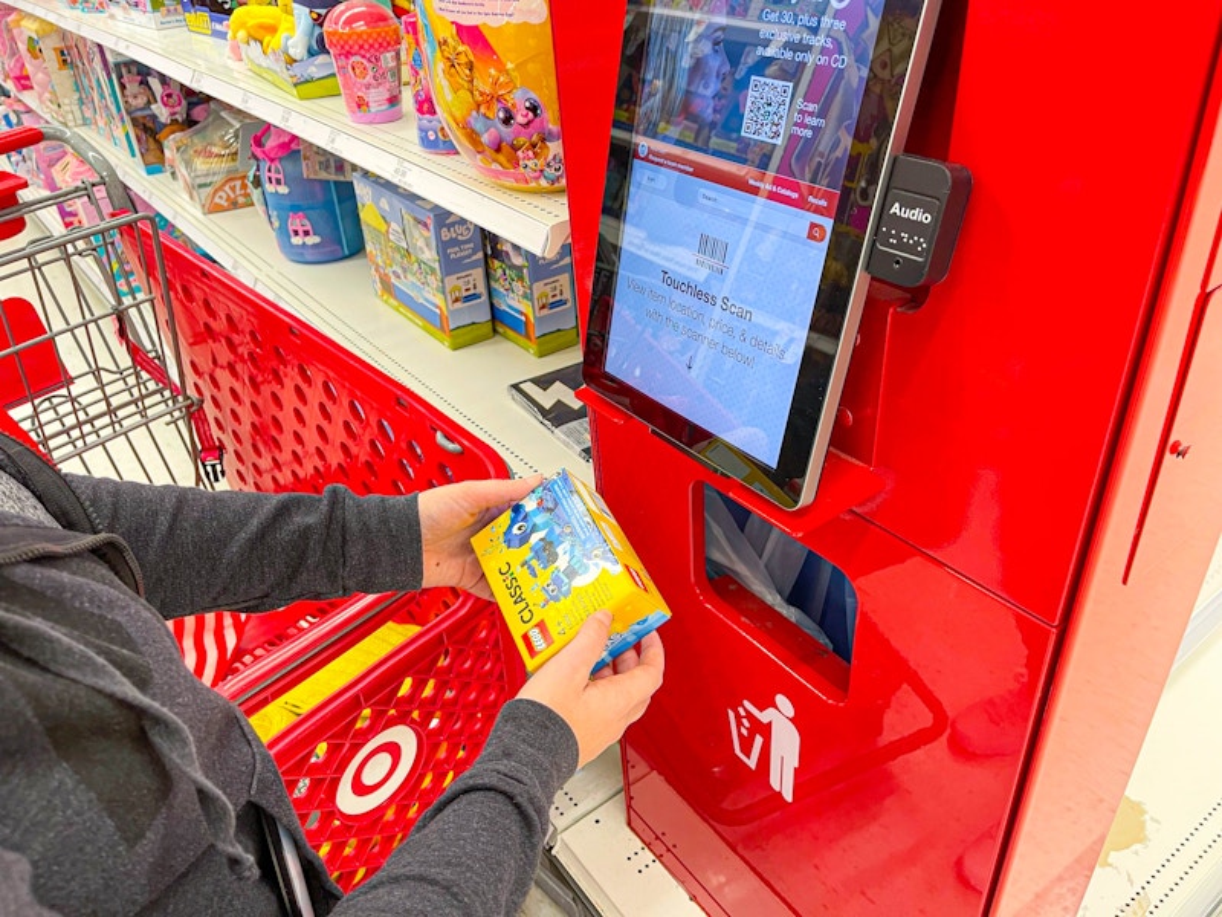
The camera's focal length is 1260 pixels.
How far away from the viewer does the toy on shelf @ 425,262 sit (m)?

1.69 m

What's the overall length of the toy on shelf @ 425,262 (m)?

0.28 m

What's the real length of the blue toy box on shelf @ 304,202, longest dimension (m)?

0.24 m

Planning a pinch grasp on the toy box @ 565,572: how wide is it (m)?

0.12 m

